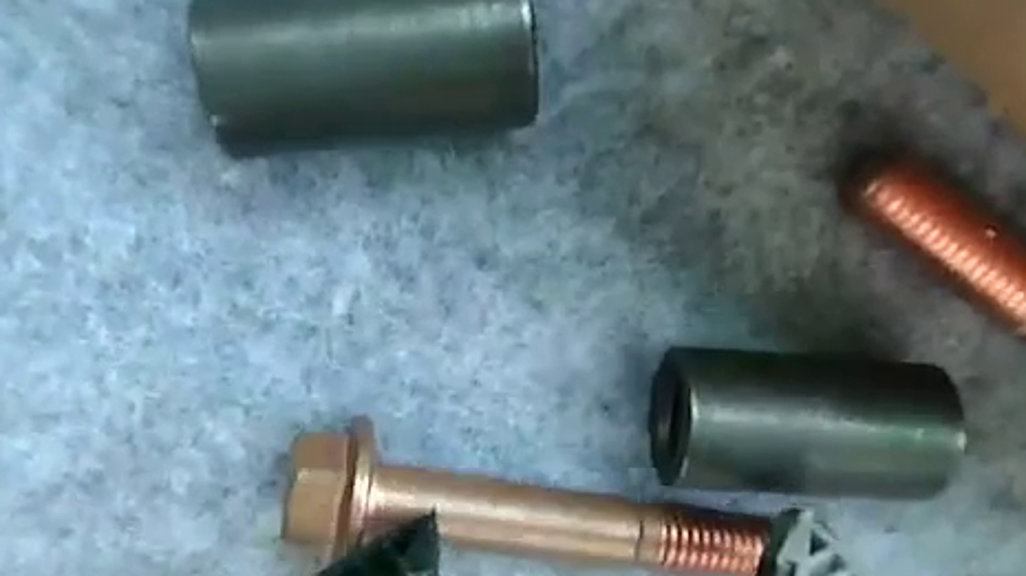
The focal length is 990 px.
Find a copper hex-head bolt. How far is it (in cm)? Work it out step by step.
Location: (490, 515)
Opposite edges: (289, 485), (694, 509)
Size in the image = √((694 − 289)² + (509 − 485)²) = 406 px
Physical size ≈ 5.2 cm
Depth = focal length × physical size ÷ size in the image = 990 × 5.2 ÷ 406 = 12.7 cm
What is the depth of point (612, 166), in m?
0.117
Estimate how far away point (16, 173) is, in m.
0.114
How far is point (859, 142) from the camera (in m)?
0.118
